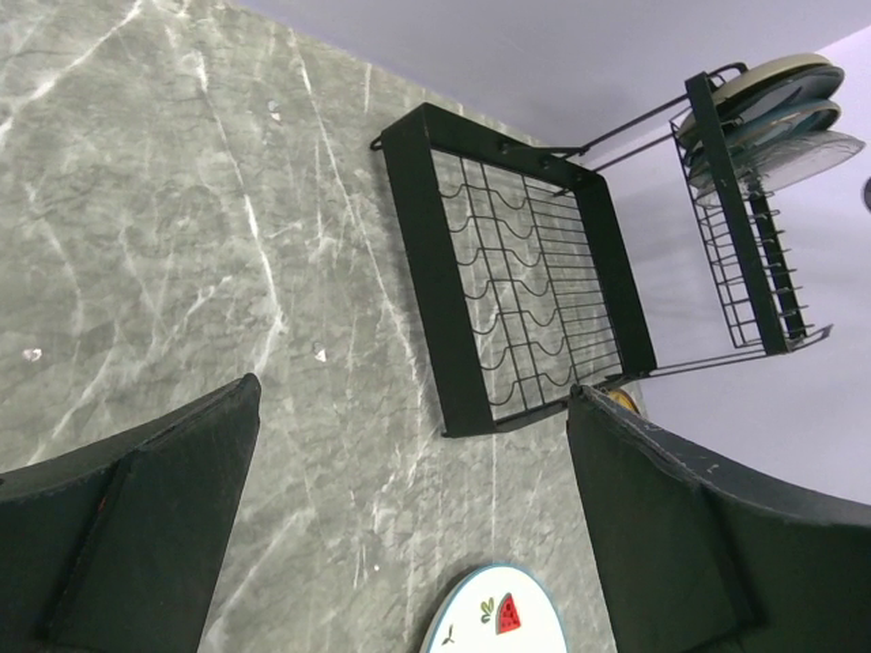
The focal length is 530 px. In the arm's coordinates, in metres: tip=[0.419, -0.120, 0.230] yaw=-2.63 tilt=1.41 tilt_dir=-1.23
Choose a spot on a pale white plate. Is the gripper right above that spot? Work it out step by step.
Pale white plate: at (497, 611)
Spot straight below the gripper: (134, 479)
Gap right in the image ≈ 0.312 m
Gap up in the image ≈ -0.067 m
Image right, in the arm's axes = (cos(yaw), sin(yaw)) = (cos(-2.63), sin(-2.63)) = (-0.872, -0.490)
Image up, in the arm's axes = (-sin(yaw), cos(yaw)) = (0.490, -0.872)
Move = gap right * image right + gap up * image up = 0.312 * (-0.872, -0.490) + (-0.067) * (0.490, -0.872) = (-0.305, -0.094) m
Goal = tip + move = (0.419, -0.120) + (-0.305, -0.094) = (0.114, -0.214) m
Distance to move = sqrt((-0.305)^2 + (-0.094)^2) = 0.319 m
Lined up (within 0.02 m)? 0.319 >= 0.02, so no
